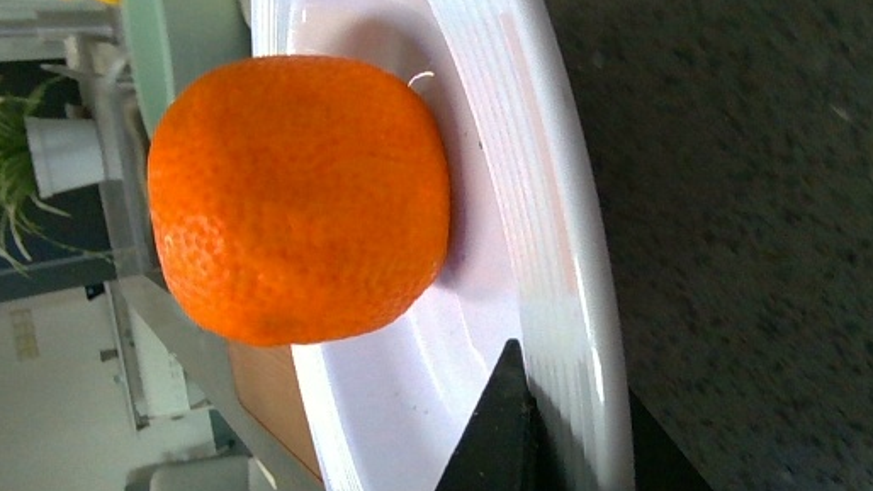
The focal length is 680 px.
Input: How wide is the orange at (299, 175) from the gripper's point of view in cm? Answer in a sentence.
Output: I'd estimate 6 cm.
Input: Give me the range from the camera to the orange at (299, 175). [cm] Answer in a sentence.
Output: I'd say 13 cm.
